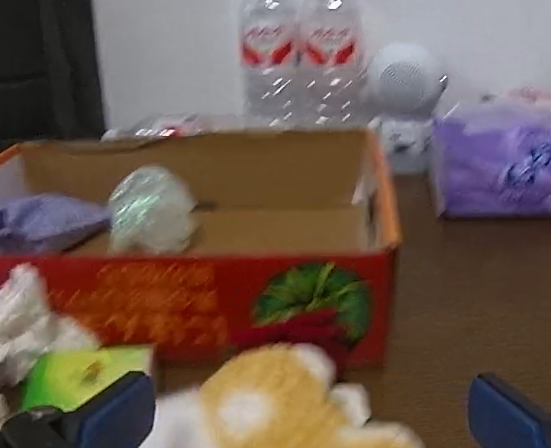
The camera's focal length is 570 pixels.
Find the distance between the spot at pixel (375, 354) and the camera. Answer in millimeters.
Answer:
283
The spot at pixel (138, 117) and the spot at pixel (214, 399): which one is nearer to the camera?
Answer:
spot at pixel (214, 399)
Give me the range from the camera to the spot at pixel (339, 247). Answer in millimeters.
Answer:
422
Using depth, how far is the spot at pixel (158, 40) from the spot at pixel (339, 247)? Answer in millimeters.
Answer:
354
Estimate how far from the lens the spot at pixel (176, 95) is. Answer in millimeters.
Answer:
646
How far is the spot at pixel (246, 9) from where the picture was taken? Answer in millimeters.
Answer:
558
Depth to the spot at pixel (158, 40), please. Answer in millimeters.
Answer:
621
